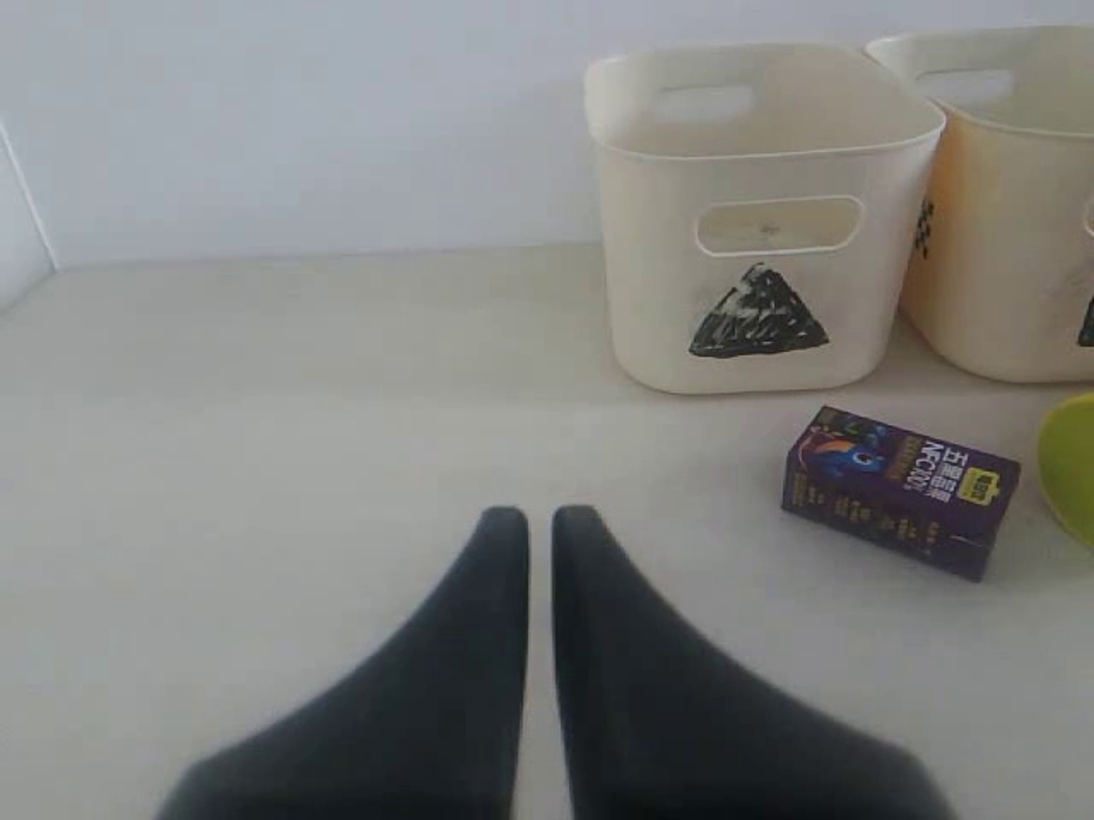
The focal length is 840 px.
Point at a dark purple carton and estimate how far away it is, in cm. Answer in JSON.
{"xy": [925, 496], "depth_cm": 35.7}
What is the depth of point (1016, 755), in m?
0.290
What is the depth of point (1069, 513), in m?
0.374
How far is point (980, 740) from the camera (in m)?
0.296
